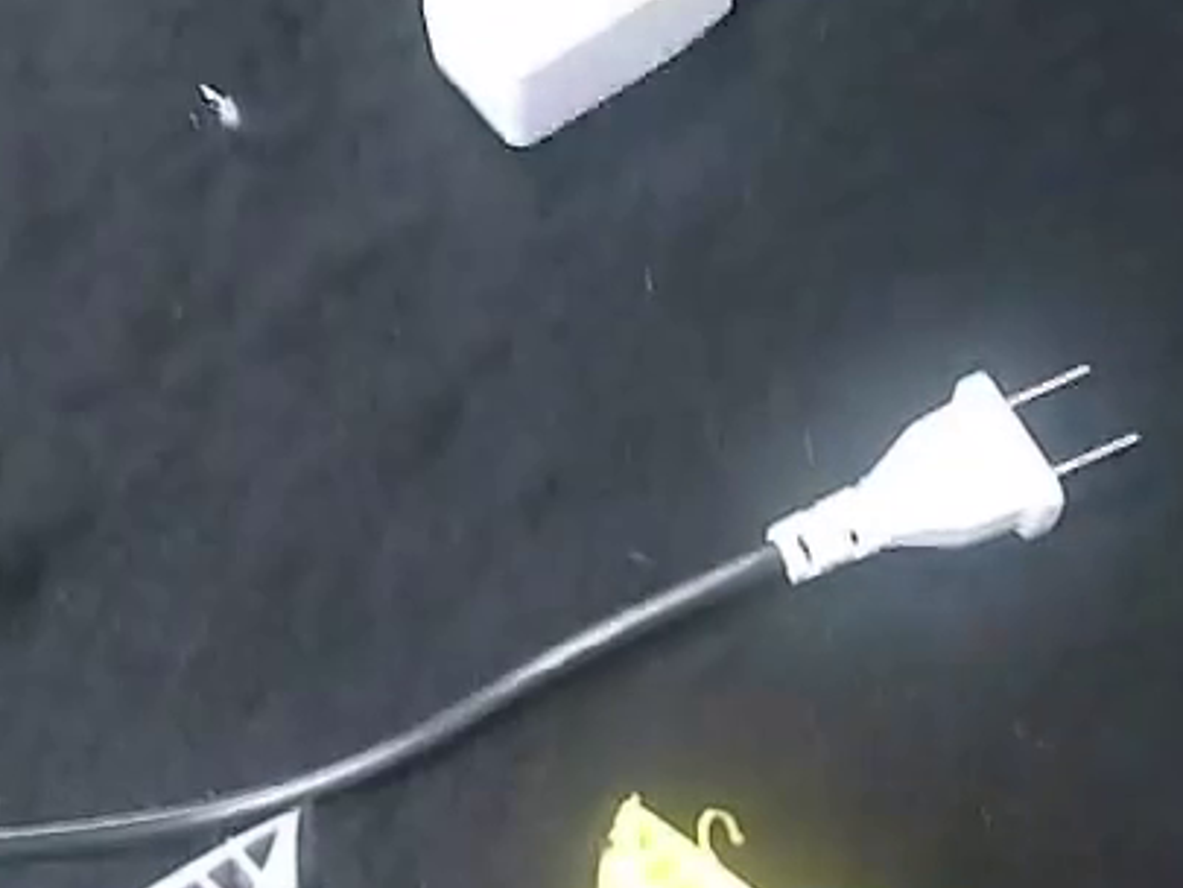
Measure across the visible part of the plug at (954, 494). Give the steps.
Real span ≈ 2.0 cm
Edges: (906, 430), (989, 539)
Span in pixels = √((989 − 906)² + (539 − 430)²) = 137 px
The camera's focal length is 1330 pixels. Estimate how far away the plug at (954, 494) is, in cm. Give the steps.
Distance = focal length × real span ÷ span in pixels = 1330 × 2.0 ÷ 137 = 19.4 cm
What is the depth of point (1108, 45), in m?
0.217
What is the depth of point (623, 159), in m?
0.225
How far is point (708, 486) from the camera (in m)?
0.205
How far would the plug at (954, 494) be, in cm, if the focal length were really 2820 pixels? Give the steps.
Distance = focal length × real span ÷ span in pixels = 2820 × 2.0 ÷ 137 = 41.2 cm
